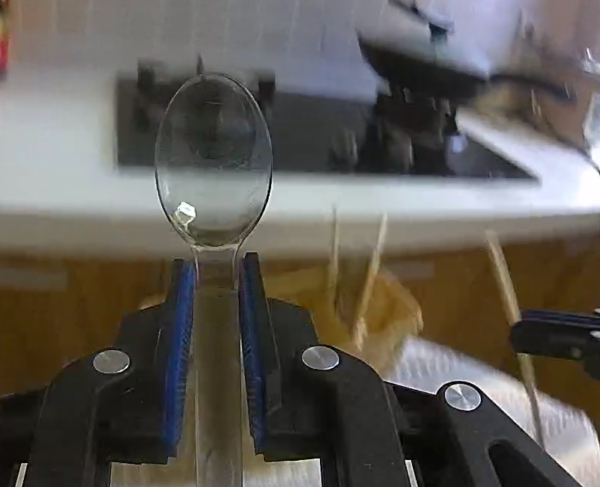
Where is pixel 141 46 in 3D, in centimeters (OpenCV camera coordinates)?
(-32.8, -41.0, 86.0)

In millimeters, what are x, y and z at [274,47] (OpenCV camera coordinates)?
(-49, -438, 968)

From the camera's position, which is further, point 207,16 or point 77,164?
point 207,16

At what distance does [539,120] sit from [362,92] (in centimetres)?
55.5

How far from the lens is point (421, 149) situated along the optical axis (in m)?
0.765

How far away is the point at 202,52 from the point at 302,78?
0.248m

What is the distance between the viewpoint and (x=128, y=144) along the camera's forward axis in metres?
0.533

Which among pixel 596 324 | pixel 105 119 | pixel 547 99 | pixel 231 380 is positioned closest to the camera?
pixel 231 380

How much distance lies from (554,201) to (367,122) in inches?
15.22

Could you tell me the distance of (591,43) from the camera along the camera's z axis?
124.7 cm

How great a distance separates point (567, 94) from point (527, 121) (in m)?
0.726

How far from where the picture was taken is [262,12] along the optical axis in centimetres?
91.2

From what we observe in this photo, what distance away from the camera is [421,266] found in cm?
63.6

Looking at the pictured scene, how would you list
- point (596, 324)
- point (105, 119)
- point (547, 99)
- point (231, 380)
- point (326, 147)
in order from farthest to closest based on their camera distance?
point (547, 99)
point (326, 147)
point (105, 119)
point (596, 324)
point (231, 380)

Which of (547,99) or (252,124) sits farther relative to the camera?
(547,99)

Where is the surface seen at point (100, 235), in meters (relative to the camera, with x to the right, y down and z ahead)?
(-0.191, -0.004, 0.416)

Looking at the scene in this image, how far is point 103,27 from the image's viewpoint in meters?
0.805

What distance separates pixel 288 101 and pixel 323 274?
1.968 feet

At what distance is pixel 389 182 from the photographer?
2.019 ft

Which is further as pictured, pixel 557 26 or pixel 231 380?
pixel 557 26

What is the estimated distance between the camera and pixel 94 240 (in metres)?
0.416

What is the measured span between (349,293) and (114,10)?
79.2 cm

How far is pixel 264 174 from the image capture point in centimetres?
13.1
